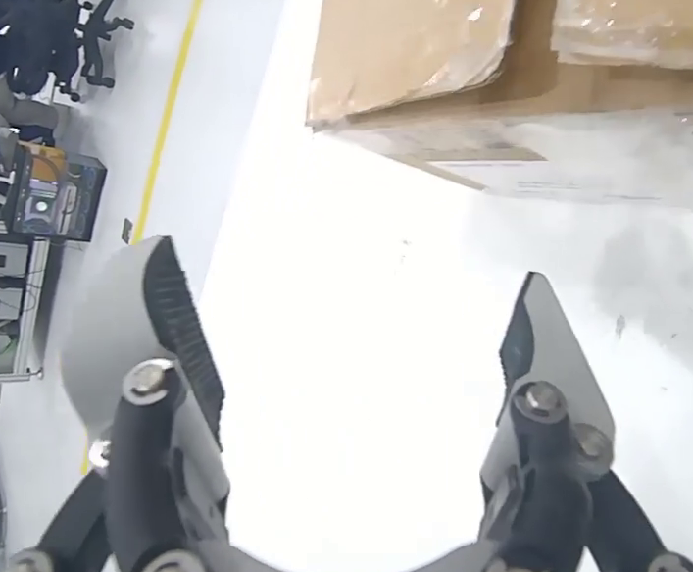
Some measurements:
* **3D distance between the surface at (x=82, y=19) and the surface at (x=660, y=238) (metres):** 3.6
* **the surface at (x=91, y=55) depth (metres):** 2.7
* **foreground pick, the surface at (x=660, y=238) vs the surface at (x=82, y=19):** surface at (x=660, y=238)
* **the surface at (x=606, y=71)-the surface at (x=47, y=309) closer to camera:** surface at (x=606, y=71)
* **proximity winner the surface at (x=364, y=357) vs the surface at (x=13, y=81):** surface at (x=364, y=357)
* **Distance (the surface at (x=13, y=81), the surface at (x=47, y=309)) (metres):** 1.5
